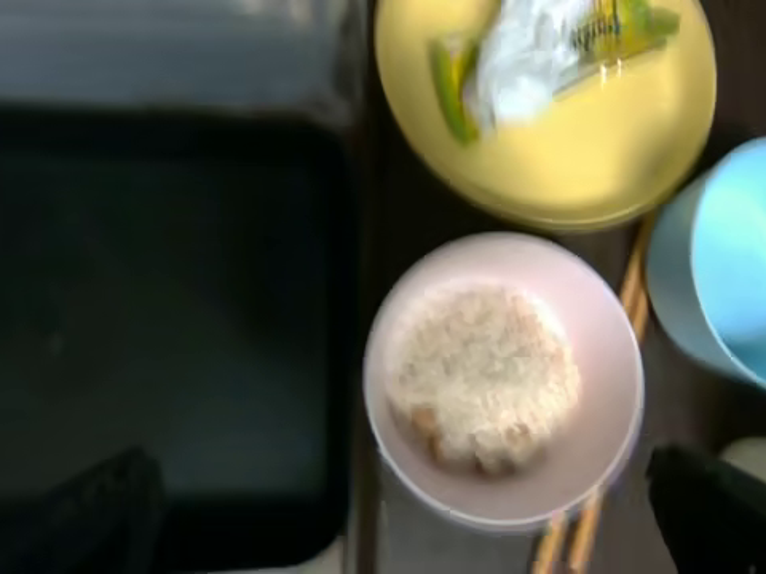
distance from fingertips to the round yellow plate at 567,172 in mm? No need to be exact.
225 millimetres
